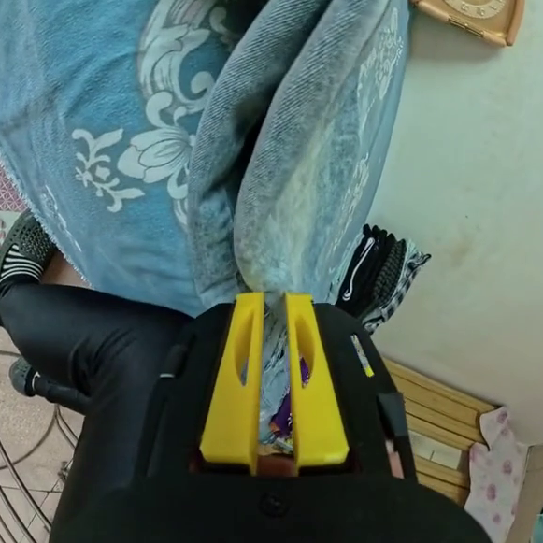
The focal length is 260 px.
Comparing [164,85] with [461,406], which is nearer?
[164,85]

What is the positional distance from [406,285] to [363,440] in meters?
1.165

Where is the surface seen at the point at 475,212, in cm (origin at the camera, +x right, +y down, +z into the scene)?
(93.5, -30.2, 99.0)

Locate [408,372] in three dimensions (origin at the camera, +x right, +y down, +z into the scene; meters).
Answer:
(1.183, 0.835, 1.948)

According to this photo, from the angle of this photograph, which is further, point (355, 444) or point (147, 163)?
point (147, 163)

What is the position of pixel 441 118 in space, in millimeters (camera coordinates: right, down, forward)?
(668, -635, 830)

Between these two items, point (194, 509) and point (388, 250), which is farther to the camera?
point (388, 250)

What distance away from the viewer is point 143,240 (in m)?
0.194

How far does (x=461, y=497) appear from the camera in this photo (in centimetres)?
119.0

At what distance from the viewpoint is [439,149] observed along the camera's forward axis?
0.917 meters

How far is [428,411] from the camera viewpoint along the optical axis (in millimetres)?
1686

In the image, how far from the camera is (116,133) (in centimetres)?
12.6

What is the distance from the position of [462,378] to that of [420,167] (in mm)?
1810

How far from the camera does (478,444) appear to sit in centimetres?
143.8

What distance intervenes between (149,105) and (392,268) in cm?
115.6

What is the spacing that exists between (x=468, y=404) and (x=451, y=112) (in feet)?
7.297

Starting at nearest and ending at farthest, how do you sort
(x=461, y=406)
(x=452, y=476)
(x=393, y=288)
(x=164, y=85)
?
(x=164, y=85) → (x=393, y=288) → (x=452, y=476) → (x=461, y=406)

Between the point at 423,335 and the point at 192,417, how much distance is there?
201.7 cm

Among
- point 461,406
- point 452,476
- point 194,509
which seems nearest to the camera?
point 194,509

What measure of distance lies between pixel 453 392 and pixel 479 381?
251mm

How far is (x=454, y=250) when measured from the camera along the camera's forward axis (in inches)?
46.11

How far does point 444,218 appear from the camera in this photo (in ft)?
3.618

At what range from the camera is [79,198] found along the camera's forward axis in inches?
6.86
